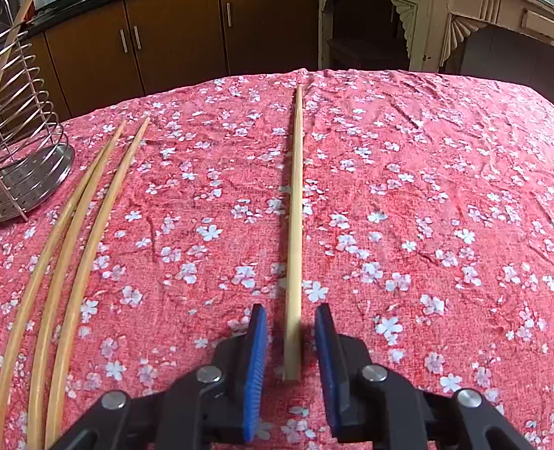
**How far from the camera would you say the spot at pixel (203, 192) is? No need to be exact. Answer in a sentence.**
The camera is separated from the spot at pixel (203, 192) by 184 mm.

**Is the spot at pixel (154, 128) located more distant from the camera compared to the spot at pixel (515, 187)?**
Yes

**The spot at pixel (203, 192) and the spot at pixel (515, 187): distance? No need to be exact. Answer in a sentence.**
The straight-line distance between the spot at pixel (203, 192) and the spot at pixel (515, 187) is 220 mm.

